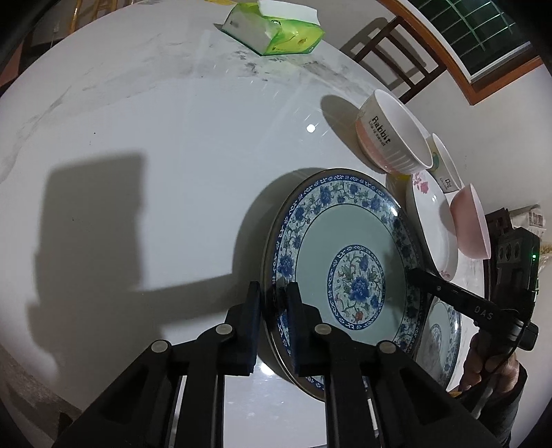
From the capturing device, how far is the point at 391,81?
77.9 centimetres

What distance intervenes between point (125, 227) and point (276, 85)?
21.1 centimetres

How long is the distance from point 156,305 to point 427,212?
0.370 metres

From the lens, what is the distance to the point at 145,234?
111mm

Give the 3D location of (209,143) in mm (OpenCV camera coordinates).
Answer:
(-50, -68, 145)

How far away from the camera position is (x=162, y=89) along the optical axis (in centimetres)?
13.8

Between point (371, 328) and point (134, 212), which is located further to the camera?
point (371, 328)

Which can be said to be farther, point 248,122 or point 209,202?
point 248,122

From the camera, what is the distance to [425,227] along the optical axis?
0.267 meters

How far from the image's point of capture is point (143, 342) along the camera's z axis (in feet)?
0.307

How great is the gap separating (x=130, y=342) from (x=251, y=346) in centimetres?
7.9

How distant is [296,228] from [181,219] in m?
0.075

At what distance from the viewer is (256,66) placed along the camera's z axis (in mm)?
198

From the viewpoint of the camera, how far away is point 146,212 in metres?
0.114

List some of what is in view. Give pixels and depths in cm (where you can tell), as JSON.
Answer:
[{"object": "round white marble table", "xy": [155, 121], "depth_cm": 12.9}, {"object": "blue-and-white floral plate", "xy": [348, 262], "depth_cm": 16.5}, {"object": "pink bowl", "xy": [472, 220]}, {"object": "green tissue pack", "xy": [276, 31]}, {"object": "white ribbed bowl", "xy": [393, 134], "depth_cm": 17.0}]

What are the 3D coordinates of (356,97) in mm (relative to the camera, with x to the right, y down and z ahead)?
(138, -233, 286)

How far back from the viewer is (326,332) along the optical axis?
0.077 m

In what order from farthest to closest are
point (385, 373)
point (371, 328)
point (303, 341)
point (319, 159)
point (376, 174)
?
1. point (376, 174)
2. point (319, 159)
3. point (371, 328)
4. point (303, 341)
5. point (385, 373)
